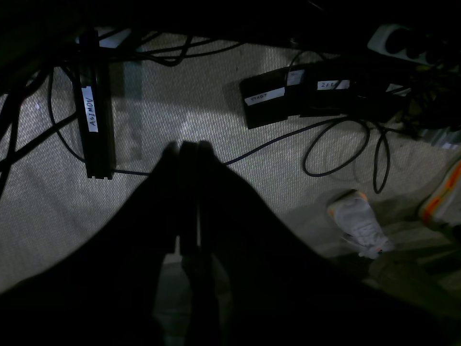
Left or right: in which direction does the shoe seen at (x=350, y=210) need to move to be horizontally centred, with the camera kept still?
left

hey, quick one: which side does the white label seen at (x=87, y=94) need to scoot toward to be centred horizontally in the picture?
right

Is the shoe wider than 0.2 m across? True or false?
false

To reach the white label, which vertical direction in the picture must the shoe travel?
up

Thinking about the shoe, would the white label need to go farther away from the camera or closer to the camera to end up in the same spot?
farther

